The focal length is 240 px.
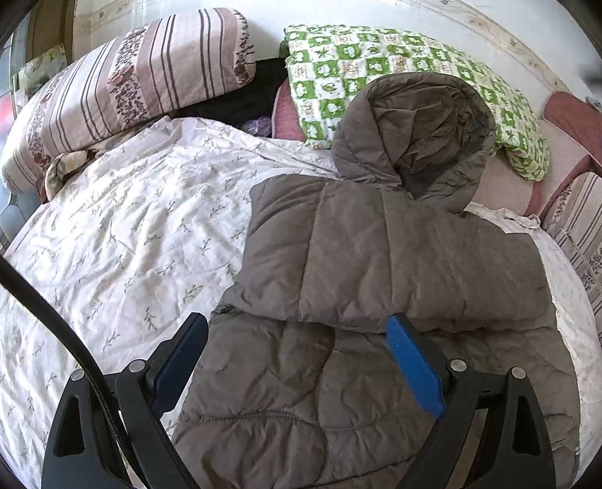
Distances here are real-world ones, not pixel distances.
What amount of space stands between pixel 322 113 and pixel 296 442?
44.2 cm

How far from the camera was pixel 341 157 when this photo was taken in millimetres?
349

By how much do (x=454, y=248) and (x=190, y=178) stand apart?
394mm

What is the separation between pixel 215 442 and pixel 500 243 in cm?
38.7

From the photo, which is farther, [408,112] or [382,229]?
[408,112]

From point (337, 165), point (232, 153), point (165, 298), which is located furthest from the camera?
point (232, 153)

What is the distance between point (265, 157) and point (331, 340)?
13.97 inches

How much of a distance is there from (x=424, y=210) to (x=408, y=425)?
0.237 meters

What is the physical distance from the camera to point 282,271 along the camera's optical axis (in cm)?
19.2

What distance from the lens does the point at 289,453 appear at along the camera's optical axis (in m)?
0.117

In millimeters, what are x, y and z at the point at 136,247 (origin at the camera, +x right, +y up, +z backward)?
(-211, -3, -255)

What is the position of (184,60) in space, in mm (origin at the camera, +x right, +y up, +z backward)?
(-217, 350, -312)

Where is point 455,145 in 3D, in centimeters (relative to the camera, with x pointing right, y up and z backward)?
(27.0, 17.5, -32.9)

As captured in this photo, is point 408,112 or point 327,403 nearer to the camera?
point 327,403

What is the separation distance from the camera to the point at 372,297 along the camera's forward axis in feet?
0.591

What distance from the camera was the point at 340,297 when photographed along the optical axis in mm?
180

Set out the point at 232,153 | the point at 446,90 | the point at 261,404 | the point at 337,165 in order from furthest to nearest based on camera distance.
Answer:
the point at 232,153 > the point at 337,165 > the point at 446,90 > the point at 261,404

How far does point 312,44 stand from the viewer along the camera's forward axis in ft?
1.105

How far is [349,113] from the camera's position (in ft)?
0.953

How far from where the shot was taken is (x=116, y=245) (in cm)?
25.2

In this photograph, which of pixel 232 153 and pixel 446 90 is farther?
pixel 232 153

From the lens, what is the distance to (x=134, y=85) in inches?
11.96

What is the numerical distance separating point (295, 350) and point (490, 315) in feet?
0.676
